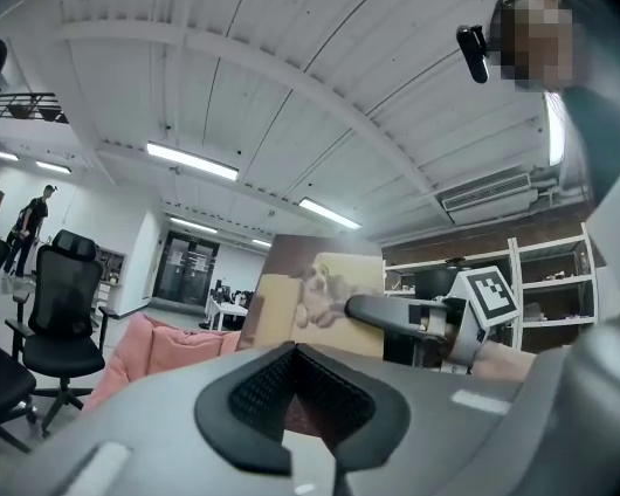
the depth at the pink seat at (163, 346)? No need to be exact. Reply in plain English.
Along the camera's viewing axis, the pink seat at (163, 346) is 0.6m out.
Seen from the camera, which is farther off, the point at (260, 179) or the point at (256, 240)? Reply in plain English.
In this photo, of the point at (260, 179) and the point at (256, 240), the more distant one is the point at (256, 240).
distance from the pink seat at (163, 346) to the point at (256, 240)? No need to be exact. Reply in plain English.
distance from the pink seat at (163, 346) to the point at (256, 240) is roughly 4.4m
Which has the larger distance to the camera, the point at (295, 194) or the point at (418, 159)? Reply in plain English.
From the camera's viewpoint, the farther of the point at (295, 194) and the point at (418, 159) is the point at (295, 194).
